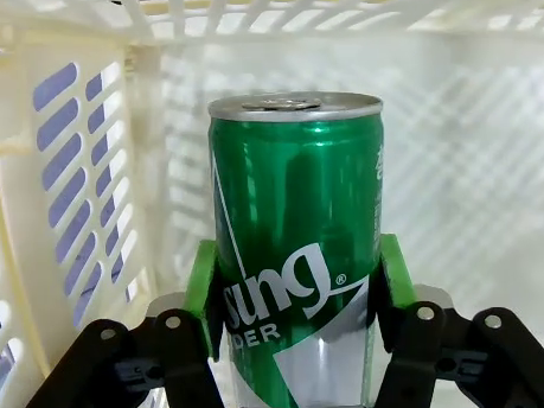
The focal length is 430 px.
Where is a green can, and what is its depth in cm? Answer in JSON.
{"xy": [296, 157], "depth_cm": 10.6}
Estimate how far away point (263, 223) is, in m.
0.110
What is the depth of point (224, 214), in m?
0.116
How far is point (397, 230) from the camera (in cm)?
17.7
